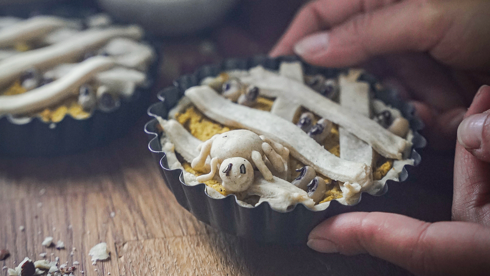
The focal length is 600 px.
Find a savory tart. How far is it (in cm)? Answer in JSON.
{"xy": [287, 137], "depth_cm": 24.0}
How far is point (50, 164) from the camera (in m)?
0.286
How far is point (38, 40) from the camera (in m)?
0.331
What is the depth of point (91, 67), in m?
0.295
